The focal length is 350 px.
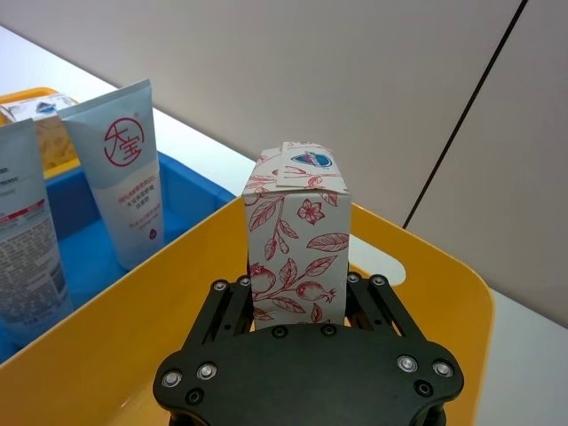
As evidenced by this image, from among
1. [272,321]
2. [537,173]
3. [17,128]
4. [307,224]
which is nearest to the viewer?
[307,224]

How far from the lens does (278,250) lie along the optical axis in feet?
0.414

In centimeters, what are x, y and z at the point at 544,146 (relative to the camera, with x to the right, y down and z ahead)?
(20.0, -5.0, 26.7)

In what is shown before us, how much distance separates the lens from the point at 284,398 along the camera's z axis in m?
0.095

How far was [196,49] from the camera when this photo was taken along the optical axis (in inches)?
17.09

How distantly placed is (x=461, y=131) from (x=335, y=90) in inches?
4.93

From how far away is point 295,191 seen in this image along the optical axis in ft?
0.390

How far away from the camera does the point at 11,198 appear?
208 mm

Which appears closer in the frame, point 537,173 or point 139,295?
point 139,295

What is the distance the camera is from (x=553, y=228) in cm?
29.4

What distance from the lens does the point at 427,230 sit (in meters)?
0.371

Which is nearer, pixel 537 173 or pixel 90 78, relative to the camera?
pixel 537 173

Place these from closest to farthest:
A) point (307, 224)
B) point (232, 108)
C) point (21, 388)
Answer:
point (307, 224) → point (21, 388) → point (232, 108)

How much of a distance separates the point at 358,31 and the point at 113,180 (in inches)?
9.45

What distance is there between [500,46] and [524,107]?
0.049 metres

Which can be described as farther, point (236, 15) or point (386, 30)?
point (236, 15)

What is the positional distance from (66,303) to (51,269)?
0.122 feet

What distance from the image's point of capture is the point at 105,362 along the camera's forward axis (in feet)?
0.703

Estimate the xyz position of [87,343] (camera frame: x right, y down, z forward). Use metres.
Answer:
(-0.112, 0.075, 0.196)

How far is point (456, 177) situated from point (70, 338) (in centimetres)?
32.2

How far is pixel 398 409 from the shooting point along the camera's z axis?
9.0cm

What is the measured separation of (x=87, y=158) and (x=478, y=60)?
0.297 metres

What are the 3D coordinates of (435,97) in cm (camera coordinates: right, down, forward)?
(12.8, -9.8, 29.6)
